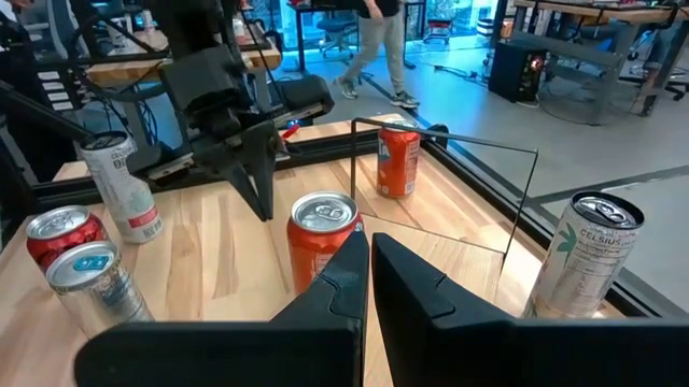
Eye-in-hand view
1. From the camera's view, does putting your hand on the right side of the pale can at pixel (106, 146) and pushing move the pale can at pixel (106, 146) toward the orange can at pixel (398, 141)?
No.
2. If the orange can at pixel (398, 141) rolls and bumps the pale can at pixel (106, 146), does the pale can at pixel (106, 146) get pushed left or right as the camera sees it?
Left.
